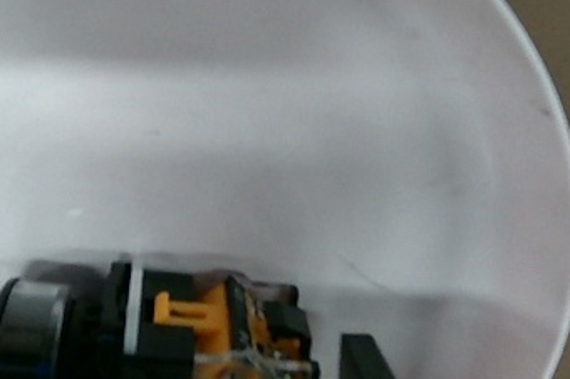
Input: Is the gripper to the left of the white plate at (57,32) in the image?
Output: no
